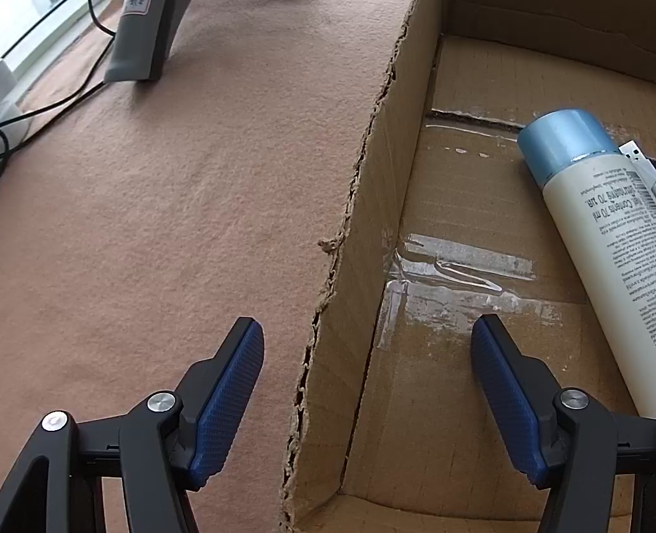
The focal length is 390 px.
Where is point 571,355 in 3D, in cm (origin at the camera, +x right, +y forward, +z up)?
(8.9, 12.3, -3.6)

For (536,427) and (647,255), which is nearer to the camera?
(536,427)

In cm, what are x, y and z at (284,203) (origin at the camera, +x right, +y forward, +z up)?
(-1.9, 16.8, 2.7)

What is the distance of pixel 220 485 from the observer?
125 millimetres

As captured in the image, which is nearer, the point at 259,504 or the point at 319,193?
the point at 259,504

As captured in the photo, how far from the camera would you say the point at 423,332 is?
137 millimetres

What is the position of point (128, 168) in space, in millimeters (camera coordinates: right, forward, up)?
(-114, 196, 51)

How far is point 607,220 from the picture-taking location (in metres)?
0.11

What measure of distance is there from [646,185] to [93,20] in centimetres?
46.4

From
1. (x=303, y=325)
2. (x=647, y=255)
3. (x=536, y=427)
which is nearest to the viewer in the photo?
(x=536, y=427)

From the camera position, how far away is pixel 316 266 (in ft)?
0.52

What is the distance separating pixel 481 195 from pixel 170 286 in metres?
0.14

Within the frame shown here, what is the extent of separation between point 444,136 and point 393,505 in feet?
0.52

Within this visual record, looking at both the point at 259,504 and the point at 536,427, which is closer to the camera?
the point at 536,427

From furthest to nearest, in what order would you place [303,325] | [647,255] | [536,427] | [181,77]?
[181,77] > [303,325] > [647,255] > [536,427]

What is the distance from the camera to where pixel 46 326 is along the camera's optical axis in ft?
0.53

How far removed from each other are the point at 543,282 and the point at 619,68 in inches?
6.84

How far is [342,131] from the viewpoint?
0.610ft

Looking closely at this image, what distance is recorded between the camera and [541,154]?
136mm

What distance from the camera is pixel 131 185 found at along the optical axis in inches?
7.39

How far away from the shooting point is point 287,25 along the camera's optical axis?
0.23 m

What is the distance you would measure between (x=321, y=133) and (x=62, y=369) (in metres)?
0.17

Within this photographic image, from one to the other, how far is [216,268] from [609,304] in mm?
151
